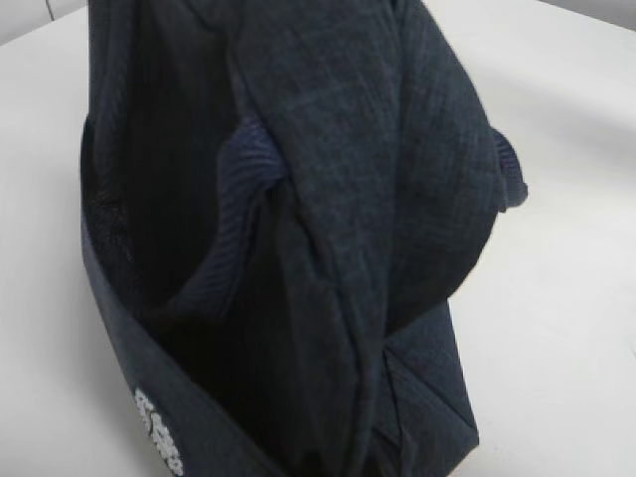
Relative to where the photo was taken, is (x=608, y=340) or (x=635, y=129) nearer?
(x=608, y=340)

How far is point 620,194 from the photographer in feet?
1.26

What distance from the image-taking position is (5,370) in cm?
26.2

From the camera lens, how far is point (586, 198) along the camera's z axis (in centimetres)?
37.8

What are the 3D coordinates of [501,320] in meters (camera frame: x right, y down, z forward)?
(0.115, 0.061, 0.308)

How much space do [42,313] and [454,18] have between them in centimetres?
47.4

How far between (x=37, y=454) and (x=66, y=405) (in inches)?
0.97

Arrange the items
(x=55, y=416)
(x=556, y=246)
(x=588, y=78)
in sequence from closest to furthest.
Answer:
(x=55, y=416), (x=556, y=246), (x=588, y=78)

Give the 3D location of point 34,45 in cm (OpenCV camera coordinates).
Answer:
(-24.9, -15.6, 43.3)

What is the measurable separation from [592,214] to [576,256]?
0.05 metres

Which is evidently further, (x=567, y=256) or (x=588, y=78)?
(x=588, y=78)

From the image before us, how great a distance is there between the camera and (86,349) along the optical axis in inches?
10.73

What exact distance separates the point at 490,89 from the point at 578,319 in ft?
0.76

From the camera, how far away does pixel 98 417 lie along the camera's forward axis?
9.87 inches

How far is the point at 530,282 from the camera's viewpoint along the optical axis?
32.6 cm

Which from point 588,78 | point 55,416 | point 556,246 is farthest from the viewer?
point 588,78

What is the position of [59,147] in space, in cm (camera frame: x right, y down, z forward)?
(-19.1, -5.5, 36.4)

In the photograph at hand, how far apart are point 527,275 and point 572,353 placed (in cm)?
5.6

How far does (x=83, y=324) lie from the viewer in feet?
0.92

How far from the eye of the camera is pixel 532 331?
305 mm

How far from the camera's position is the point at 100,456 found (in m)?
0.24

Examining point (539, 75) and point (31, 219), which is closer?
point (31, 219)

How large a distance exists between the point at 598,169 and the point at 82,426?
0.40 meters
